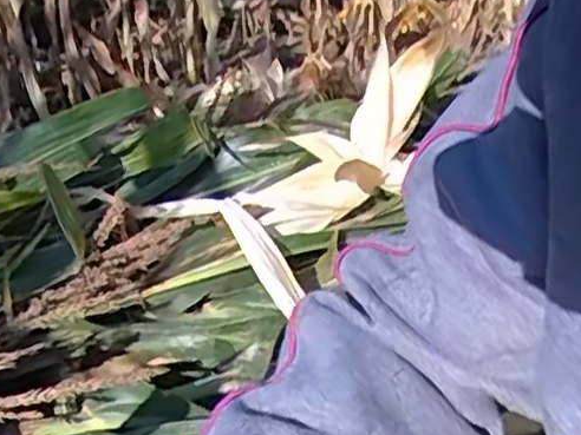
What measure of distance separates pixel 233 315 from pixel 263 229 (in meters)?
0.12

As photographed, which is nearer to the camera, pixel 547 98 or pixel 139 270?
pixel 547 98

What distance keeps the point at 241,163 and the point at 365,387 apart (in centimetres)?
88.8

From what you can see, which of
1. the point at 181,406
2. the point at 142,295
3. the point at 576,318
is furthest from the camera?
the point at 142,295

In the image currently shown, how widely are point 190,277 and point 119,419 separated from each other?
0.697ft

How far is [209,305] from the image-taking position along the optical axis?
1018 millimetres

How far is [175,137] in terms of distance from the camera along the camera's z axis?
135.8 centimetres

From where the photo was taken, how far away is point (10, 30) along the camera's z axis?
2.70 metres

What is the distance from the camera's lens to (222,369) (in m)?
0.95

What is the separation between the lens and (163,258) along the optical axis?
100.9 cm

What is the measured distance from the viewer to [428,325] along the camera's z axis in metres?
0.34

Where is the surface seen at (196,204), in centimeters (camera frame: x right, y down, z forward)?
(-12.9, -1.8, 106.2)

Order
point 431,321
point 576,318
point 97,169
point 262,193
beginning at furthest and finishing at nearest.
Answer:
1. point 97,169
2. point 262,193
3. point 431,321
4. point 576,318

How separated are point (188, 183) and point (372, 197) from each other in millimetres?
293

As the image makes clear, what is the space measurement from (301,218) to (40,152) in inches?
17.61

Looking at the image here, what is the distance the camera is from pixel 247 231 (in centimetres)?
103.7

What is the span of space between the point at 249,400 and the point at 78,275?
0.64 metres

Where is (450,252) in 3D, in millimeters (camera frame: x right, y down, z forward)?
(68, 15, 335)

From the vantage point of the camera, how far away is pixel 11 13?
2695 mm

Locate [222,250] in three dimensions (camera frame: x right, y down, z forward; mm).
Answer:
(-91, 44, 1041)

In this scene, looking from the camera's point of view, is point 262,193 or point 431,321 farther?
point 262,193

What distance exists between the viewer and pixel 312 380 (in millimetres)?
360

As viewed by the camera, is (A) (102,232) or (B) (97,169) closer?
(A) (102,232)
